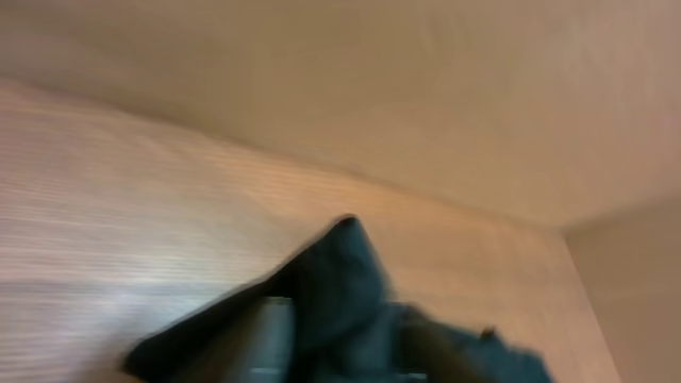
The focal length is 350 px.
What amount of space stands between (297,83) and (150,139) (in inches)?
6.09

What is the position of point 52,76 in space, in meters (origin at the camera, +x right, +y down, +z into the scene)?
(-0.237, -0.096, 0.281)

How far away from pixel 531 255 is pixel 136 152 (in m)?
0.725

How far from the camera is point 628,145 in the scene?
0.475 meters

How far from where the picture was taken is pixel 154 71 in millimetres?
286

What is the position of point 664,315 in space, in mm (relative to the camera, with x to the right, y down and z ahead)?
(663, 253, 704)

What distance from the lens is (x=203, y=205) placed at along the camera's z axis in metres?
0.339

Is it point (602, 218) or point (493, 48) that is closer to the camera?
point (493, 48)

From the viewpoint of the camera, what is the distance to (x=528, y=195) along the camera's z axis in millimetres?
617

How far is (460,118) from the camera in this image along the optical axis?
382 mm

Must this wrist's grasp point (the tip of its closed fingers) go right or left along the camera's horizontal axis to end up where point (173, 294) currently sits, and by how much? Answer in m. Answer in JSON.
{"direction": "left", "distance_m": 0.141}

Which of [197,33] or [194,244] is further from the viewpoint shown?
[194,244]

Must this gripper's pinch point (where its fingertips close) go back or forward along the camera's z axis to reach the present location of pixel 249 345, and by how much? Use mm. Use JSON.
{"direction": "back", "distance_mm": 26}

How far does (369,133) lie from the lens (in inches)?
15.58

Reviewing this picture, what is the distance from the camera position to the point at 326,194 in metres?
0.442

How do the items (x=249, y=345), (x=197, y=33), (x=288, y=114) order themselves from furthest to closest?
(x=288, y=114) → (x=197, y=33) → (x=249, y=345)

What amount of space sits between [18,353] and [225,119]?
0.779ft

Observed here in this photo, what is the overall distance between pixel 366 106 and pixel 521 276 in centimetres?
50.2

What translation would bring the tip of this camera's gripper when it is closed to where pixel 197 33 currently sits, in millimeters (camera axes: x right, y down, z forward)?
(-107, -152, 161)

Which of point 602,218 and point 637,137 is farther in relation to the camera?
point 602,218

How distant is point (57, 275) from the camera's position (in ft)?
0.821

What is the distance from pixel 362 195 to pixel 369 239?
65mm

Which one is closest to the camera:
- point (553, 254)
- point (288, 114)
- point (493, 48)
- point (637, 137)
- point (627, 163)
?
point (493, 48)

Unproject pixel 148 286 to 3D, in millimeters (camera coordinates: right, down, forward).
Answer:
(-159, 77, 282)

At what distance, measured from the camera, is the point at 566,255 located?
2.715ft

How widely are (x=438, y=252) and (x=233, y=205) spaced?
32.3 cm

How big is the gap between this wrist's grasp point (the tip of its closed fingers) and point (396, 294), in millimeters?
367
